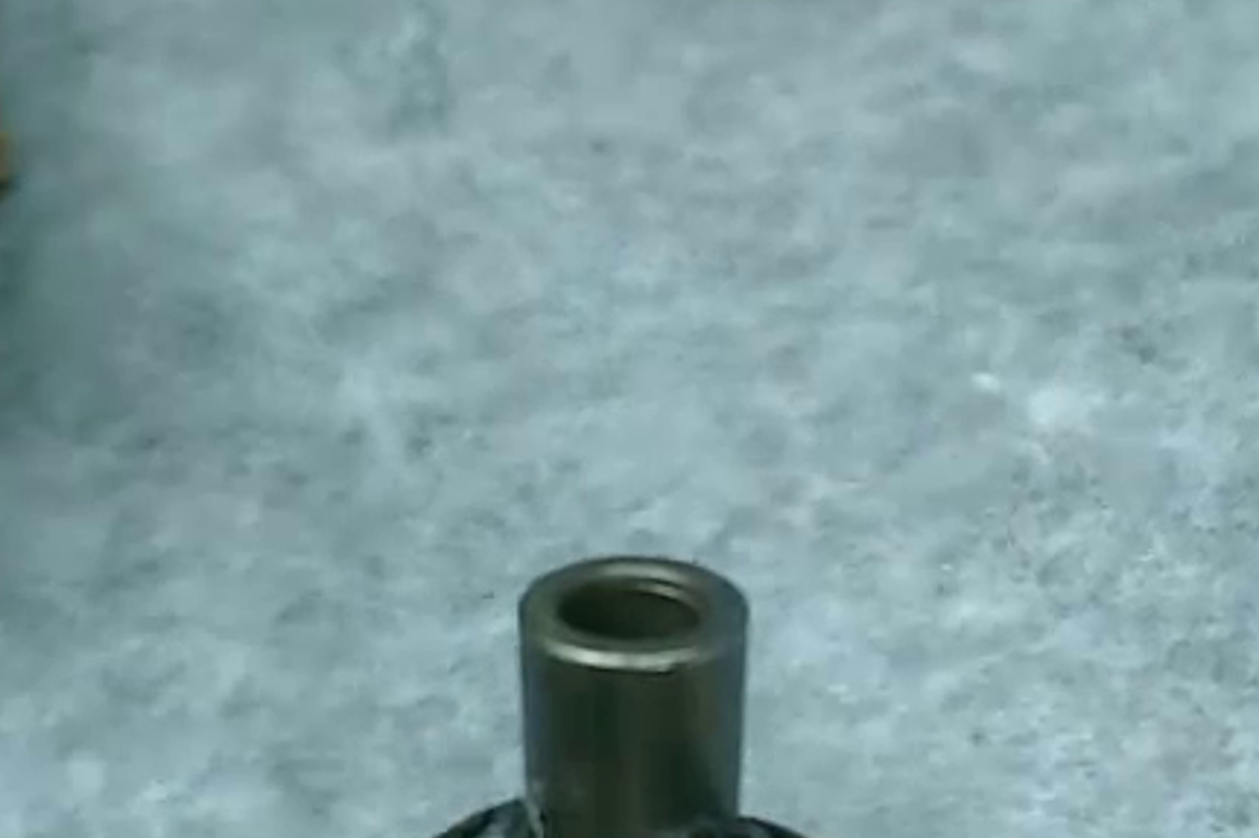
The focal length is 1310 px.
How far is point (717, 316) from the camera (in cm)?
14.2
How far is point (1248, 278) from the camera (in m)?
0.14
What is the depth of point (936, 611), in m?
0.14
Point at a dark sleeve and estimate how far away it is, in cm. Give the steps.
Location: (629, 681)
Edge pixels: (521, 715), (743, 715)
Span in pixels = 743 - 521 = 222 px
Actual span ~ 1.8 cm
Depth = focal length * actual span / span in pixels = 1310 * 1.8 / 222 = 10.6 cm
